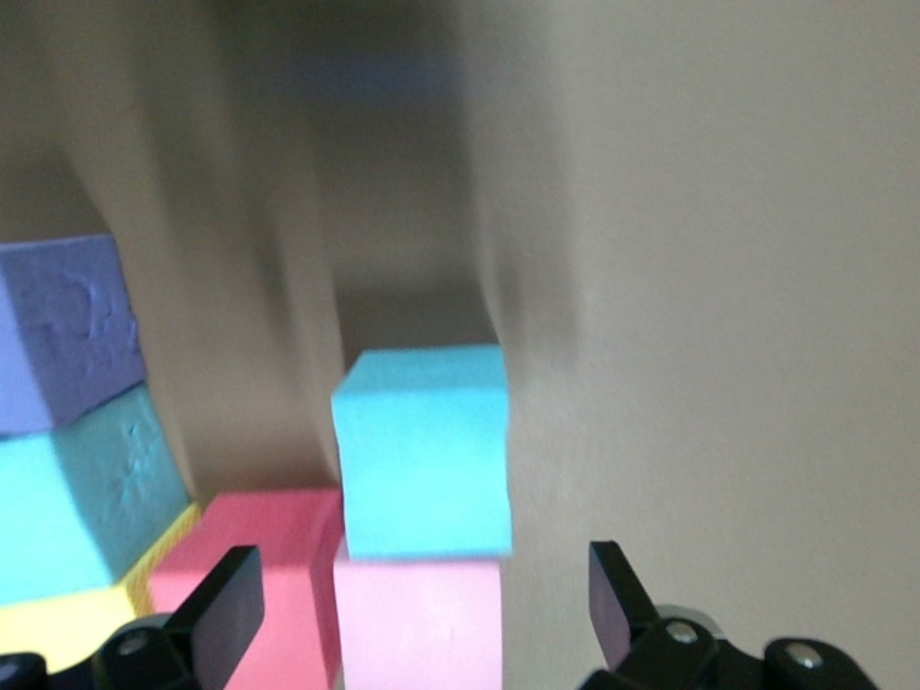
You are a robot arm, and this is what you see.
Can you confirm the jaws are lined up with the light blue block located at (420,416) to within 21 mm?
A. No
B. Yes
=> A
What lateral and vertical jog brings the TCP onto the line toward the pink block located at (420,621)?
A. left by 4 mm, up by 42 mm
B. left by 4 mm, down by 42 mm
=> B
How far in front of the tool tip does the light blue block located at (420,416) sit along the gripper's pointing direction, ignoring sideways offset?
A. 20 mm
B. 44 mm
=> A
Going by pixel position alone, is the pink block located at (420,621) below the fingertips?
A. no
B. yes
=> B
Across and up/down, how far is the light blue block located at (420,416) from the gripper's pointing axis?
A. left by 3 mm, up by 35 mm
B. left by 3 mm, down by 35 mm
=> A
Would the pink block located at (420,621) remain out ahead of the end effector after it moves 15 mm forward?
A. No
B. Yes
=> B
